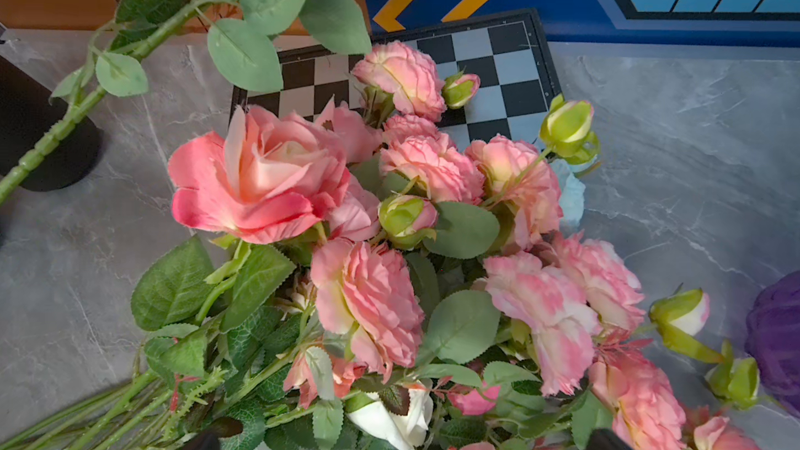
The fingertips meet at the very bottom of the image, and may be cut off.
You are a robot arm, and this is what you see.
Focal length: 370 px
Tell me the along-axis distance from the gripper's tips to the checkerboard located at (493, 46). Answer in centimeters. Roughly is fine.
Still 34 cm.

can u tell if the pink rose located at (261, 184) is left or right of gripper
Pretty sure it's left.

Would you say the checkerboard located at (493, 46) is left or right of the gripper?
right

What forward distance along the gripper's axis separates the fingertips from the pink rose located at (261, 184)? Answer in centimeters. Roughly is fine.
8 cm along the approach axis.

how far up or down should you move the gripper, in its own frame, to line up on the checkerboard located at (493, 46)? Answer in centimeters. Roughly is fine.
The gripper should go 8 cm up.

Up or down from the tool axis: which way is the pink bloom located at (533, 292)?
Move the gripper down.

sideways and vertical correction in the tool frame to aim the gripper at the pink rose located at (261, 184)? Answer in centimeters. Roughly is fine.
Go 6 cm to the left and 4 cm up.

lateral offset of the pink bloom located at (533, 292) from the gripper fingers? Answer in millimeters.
Should be 66 mm to the right.

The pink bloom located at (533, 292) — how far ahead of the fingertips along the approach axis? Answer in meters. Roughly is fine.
Still 0.10 m.

